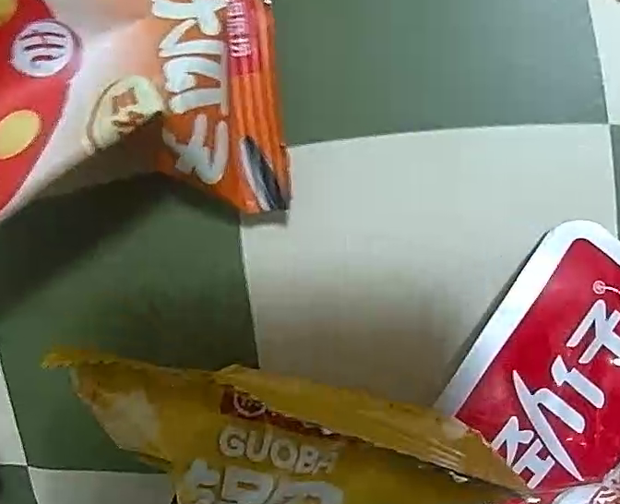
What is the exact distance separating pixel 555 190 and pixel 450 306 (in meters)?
0.03

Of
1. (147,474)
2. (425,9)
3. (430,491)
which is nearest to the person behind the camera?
(430,491)

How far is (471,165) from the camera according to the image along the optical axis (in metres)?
0.10

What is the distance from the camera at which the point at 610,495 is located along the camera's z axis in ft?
0.32

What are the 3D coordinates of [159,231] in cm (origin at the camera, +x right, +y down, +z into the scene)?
(-3.2, -0.5, 11.8)

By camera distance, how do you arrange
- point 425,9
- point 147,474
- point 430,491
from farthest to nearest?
1. point 147,474
2. point 425,9
3. point 430,491

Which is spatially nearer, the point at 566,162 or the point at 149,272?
the point at 566,162

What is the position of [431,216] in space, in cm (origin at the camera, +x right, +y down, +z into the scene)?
(2.3, -0.7, 10.5)

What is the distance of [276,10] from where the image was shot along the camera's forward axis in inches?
4.24

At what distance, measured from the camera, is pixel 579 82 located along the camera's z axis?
0.316 ft

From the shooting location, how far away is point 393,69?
0.10m

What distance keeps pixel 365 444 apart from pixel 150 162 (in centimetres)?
7.2

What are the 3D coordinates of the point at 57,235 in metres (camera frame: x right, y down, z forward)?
(-0.058, -0.006, 0.124)

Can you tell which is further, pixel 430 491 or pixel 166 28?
pixel 166 28

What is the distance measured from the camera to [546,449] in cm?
10.1

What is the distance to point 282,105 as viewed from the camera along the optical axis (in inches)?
4.30

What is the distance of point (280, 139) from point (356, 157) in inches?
0.58

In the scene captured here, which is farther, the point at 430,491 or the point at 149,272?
the point at 149,272

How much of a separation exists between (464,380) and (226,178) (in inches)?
2.34

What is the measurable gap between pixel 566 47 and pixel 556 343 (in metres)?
0.06

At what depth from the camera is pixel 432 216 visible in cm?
10.5

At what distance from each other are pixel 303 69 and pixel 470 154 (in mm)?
36

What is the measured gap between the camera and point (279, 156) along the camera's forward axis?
0.11 metres
